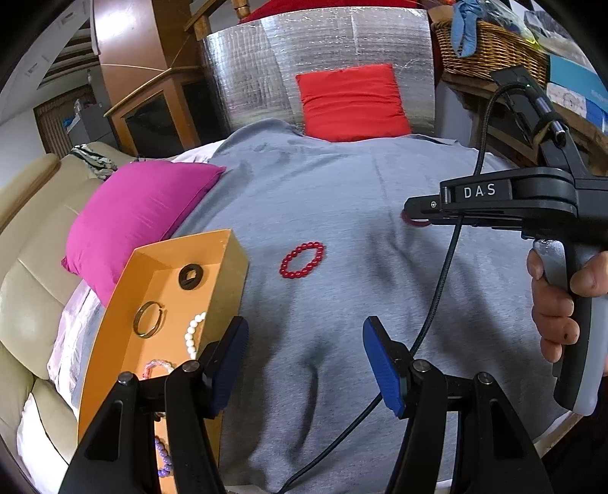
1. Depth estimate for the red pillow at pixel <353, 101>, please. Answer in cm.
71.2 centimeters
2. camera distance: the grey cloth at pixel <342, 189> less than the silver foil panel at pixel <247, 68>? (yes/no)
yes
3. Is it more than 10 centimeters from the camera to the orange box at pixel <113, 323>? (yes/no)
yes
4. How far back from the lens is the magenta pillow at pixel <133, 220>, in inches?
13.7 inches
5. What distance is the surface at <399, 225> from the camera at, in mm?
321 millimeters
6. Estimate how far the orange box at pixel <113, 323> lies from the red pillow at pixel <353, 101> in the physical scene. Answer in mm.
951 millimeters
